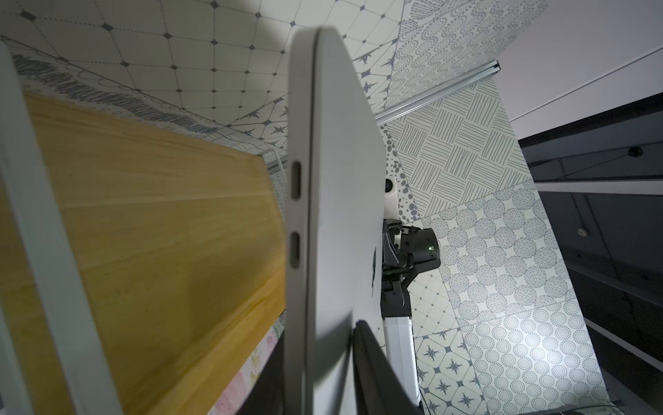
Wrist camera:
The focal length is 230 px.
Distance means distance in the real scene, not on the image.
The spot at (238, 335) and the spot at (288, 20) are 29.9cm apart.
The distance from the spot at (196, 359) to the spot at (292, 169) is 15.2cm.
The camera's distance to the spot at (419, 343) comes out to 76.4cm.
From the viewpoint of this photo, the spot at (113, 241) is 12.3cm away.
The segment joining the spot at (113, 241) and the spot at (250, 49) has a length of 24.3cm.
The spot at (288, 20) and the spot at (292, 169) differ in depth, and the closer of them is the spot at (292, 169).
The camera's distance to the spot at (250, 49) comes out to 27.5cm.
